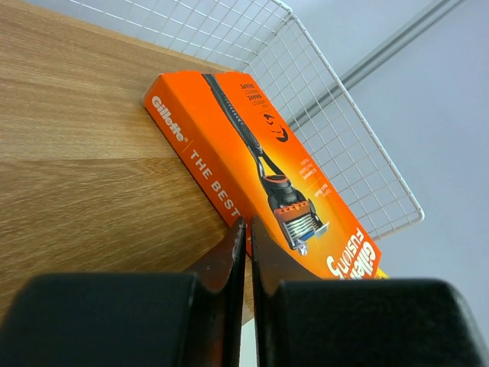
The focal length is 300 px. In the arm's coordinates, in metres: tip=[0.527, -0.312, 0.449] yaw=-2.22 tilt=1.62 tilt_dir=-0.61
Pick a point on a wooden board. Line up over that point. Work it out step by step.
Wooden board: pixel (99, 196)
Where the gripper would land: (221, 239)
Gap right in the picture ≈ -0.064 m
Gap up in the picture ≈ -0.006 m (measured parallel to the ground, though from here the point appears above the landing spot)
Picture right, in the arm's axes = (cos(yaw), sin(yaw)) = (cos(-2.22), sin(-2.22)) = (-0.605, -0.797)
Picture up, in the arm's axes = (-sin(yaw), cos(yaw)) = (0.797, -0.605)
Move = gap right × picture right + gap up × picture up = -0.064 × (-0.605, -0.797) + (-0.006) × (0.797, -0.605) = (0.034, 0.055) m
Goal = tip + move = (0.527, -0.312) + (0.034, 0.055) = (0.561, -0.257) m
Length of the move = √(0.034² + 0.055²) = 0.065 m
Lined up before moving (within 0.02 m)? 0.065 ≥ 0.02, so no
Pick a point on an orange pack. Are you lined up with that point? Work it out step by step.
Orange pack: pixel (248, 162)
Where the gripper would land: (221, 239)
Gap right in the picture ≈ -0.001 m
Gap up in the picture ≈ 0.041 m
Picture right, in the arm's axes = (cos(yaw), sin(yaw)) = (cos(-2.22), sin(-2.22)) = (-0.605, -0.797)
Picture up, in the arm's axes = (-sin(yaw), cos(yaw)) = (0.797, -0.605)
Move = gap right × picture right + gap up × picture up = -0.001 × (-0.605, -0.797) + 0.041 × (0.797, -0.605) = (0.033, -0.024) m
Goal = tip + move = (0.527, -0.312) + (0.033, -0.024) = (0.560, -0.336) m
Length of the move = √(0.033² + (-0.024)²) = 0.041 m
Lined up (within 0.02 m)? 0.041 ≥ 0.02, so no
